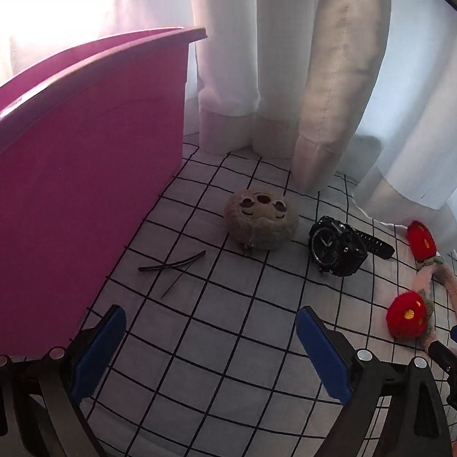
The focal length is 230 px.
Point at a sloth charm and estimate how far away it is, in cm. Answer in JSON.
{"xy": [260, 219], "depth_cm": 20.7}
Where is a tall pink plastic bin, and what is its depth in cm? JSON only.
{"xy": [46, 183], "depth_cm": 9.5}
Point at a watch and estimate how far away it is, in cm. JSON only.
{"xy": [339, 249], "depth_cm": 18.8}
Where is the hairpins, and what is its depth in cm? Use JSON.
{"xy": [174, 264], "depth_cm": 22.1}
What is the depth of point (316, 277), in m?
0.222
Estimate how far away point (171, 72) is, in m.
0.156
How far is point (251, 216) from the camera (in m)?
0.210
